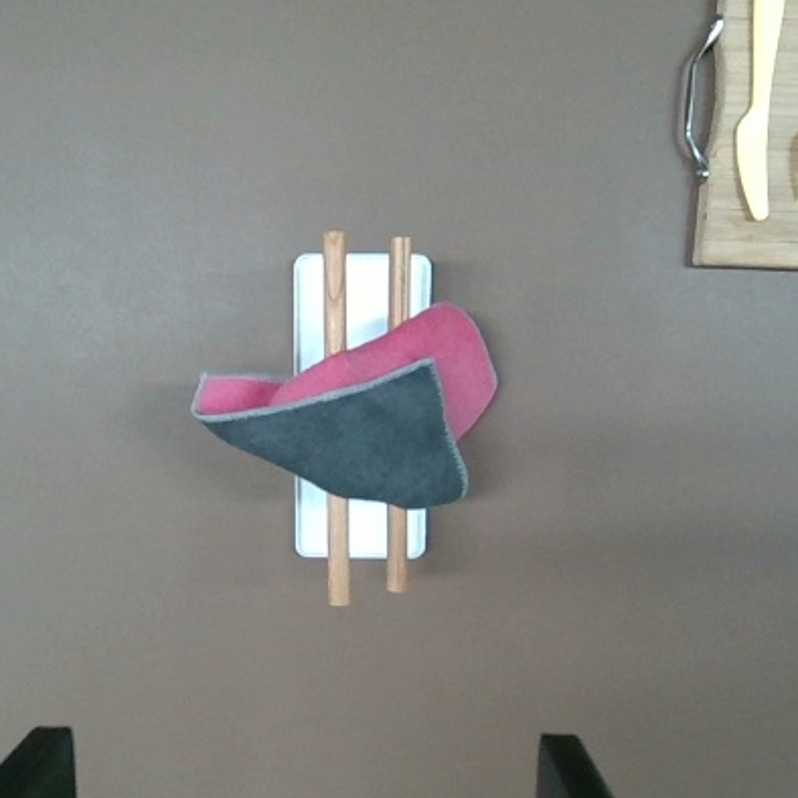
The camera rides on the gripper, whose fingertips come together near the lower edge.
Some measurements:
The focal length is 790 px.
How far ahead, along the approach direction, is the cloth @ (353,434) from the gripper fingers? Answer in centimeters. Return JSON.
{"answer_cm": 34.5}

